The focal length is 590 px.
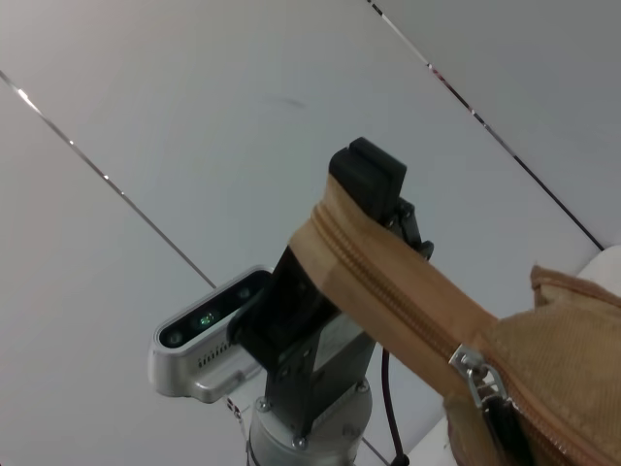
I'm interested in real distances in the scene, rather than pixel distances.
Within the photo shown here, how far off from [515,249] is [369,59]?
325 mm

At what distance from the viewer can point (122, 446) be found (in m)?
0.732

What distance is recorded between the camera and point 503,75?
28.94 inches

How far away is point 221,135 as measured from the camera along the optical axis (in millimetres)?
767

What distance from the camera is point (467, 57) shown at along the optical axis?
2.491 feet

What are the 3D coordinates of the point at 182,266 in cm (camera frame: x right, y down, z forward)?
(-17.2, 4.1, 75.2)

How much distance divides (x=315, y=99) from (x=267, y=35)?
0.345 feet

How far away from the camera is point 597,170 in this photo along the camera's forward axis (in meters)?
0.721

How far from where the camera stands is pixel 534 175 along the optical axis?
81.1 cm

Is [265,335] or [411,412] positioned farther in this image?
[411,412]

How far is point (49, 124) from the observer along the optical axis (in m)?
0.741

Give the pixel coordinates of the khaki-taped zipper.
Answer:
(387, 290)

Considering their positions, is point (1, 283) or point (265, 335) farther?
point (1, 283)

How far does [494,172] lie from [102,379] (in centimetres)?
57.8

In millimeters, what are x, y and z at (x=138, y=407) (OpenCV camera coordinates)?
(-222, 215, 736)

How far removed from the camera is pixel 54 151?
740 millimetres

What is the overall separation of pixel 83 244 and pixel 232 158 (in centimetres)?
21.4

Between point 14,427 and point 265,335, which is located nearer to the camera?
point 265,335
